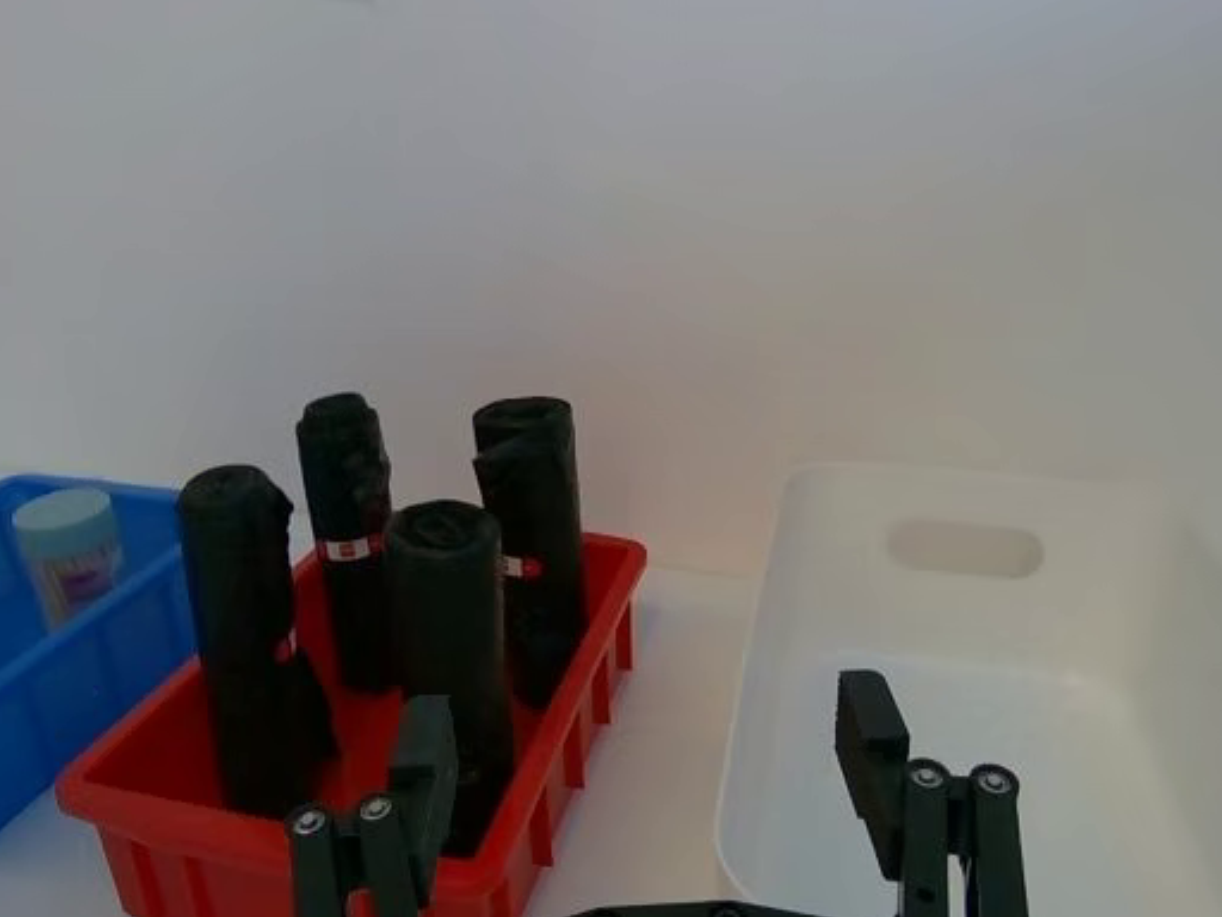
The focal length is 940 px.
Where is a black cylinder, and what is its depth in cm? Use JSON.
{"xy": [440, 543], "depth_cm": 33.4}
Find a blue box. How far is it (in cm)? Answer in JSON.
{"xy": [46, 691], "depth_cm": 43.3}
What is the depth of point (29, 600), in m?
0.588
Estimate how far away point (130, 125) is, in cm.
61.9
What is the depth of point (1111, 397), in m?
0.508
